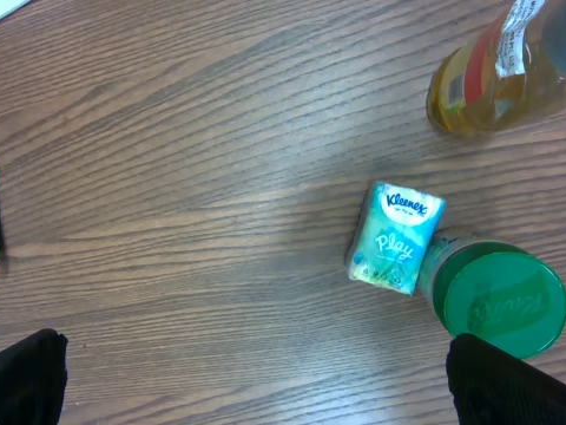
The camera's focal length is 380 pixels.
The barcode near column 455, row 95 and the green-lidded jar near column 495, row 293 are 117 mm apart.
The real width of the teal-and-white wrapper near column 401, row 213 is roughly 49 mm.
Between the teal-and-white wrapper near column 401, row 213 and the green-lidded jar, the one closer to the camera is the green-lidded jar.
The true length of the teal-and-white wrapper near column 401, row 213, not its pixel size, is 73 mm.
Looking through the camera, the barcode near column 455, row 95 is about 226 mm away.
